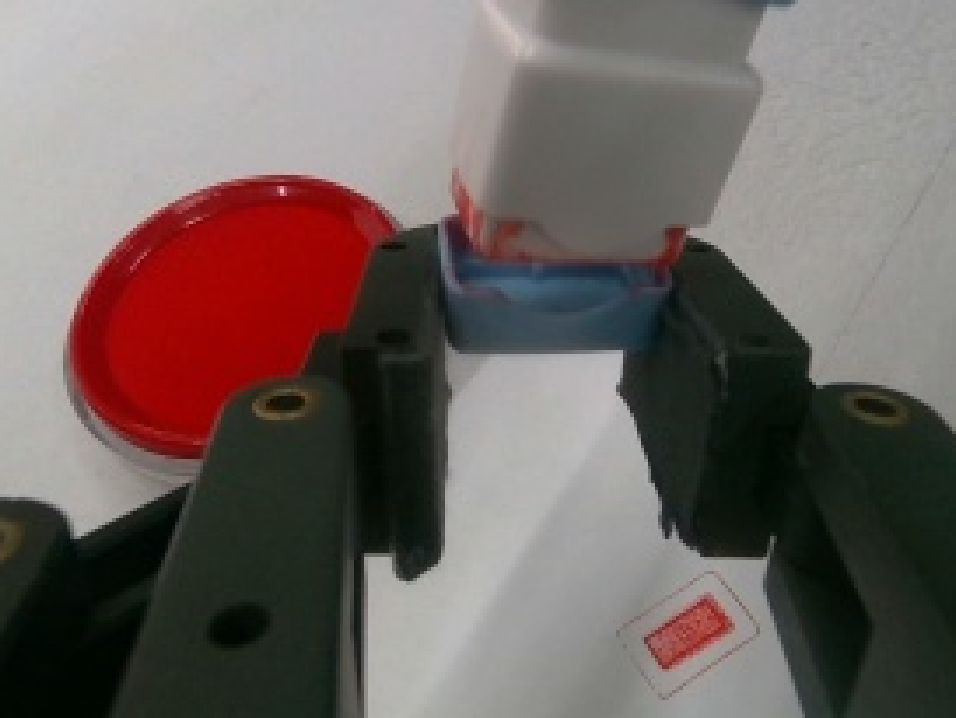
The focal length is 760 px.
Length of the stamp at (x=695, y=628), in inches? 0.8 inches
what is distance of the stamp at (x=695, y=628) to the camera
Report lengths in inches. 5.3 inches
